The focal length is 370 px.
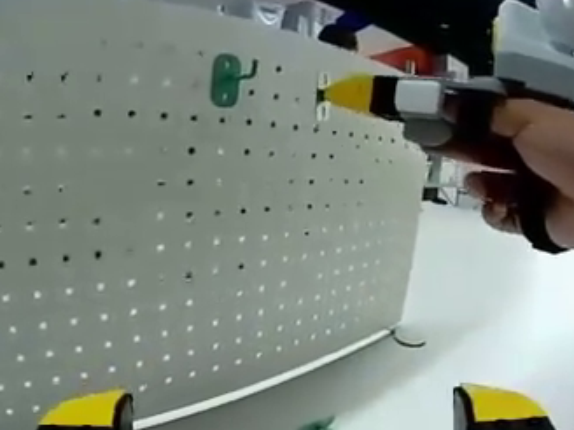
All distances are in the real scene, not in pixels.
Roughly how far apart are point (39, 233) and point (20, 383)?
0.129m

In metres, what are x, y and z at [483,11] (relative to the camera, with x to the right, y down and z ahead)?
(2.258, -2.362, 3.358)

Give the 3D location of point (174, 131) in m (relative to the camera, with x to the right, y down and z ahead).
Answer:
(-0.086, -0.064, 0.270)

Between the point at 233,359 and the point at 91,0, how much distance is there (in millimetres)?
343

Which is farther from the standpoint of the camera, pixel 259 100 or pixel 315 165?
pixel 315 165

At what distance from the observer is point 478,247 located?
1101 mm

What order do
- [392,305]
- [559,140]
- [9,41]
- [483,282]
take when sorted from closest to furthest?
[559,140] → [9,41] → [392,305] → [483,282]

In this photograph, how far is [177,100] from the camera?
266 millimetres

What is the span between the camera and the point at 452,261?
3.056ft

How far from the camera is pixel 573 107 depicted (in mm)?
166

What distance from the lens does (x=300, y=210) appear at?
367 mm

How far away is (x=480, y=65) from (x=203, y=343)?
5711mm

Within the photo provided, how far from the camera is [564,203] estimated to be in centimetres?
17.0

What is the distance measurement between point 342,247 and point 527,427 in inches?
13.72

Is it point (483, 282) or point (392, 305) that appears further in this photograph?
point (483, 282)

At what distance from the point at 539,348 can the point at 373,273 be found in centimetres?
32.4

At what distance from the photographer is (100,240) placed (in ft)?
0.821

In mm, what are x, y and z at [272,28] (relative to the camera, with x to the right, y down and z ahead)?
(-14, -167, 303)

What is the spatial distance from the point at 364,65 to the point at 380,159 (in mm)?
115

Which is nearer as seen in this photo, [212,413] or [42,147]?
[42,147]

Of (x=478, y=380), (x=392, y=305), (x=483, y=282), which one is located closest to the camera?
(x=478, y=380)

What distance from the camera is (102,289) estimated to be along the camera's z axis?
257mm

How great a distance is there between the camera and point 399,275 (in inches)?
20.27
